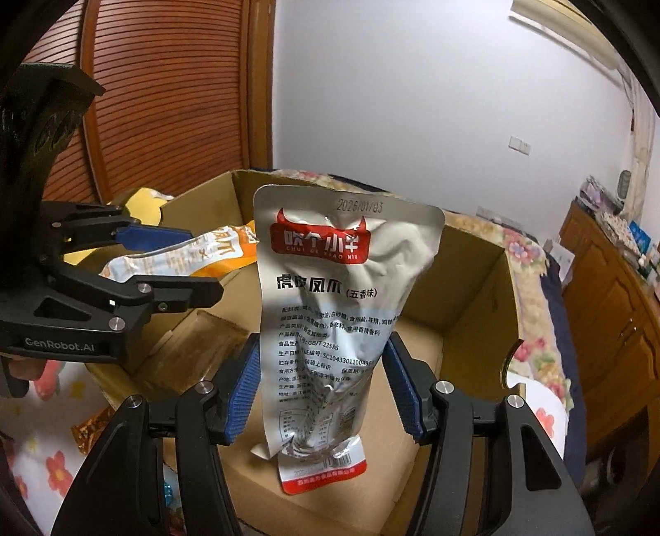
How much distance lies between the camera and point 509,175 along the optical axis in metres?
1.354

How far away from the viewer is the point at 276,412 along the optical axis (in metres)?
0.109

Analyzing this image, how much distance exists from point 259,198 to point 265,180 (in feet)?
0.645

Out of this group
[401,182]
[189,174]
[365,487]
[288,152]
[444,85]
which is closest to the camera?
[365,487]

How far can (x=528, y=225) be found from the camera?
4.841 feet

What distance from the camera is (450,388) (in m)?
0.071

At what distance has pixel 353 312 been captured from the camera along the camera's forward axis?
0.096 meters

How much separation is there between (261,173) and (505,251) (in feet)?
0.835

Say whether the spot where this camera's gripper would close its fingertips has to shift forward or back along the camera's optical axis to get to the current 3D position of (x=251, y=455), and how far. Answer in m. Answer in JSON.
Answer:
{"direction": "forward", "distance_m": 0.027}

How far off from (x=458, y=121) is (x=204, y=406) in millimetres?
1902

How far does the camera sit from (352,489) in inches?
5.54

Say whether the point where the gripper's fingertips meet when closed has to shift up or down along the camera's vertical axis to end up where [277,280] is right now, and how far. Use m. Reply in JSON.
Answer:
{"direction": "up", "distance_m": 0.034}

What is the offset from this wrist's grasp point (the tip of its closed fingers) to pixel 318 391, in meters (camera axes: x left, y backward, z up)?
(0.003, 0.026, -0.015)

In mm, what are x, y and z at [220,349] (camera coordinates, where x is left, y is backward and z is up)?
(102, -231, -76)

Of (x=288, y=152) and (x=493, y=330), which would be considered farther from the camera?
(x=288, y=152)

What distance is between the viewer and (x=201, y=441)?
0.161 ft

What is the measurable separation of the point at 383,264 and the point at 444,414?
5.7cm

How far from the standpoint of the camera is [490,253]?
187mm

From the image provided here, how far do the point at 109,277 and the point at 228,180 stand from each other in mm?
190

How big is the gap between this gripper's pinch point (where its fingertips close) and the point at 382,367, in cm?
12.5

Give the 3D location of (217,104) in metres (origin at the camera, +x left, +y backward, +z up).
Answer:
(0.421, -0.778, 0.670)

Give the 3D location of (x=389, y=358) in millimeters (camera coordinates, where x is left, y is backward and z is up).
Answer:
(-28, -102, -37)

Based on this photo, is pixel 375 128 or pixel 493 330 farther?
pixel 375 128

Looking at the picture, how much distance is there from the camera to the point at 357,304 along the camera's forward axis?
0.312 ft

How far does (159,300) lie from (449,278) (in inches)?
9.10

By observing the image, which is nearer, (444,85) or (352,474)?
(352,474)

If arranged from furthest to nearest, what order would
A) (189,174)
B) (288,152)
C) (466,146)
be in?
(288,152), (466,146), (189,174)
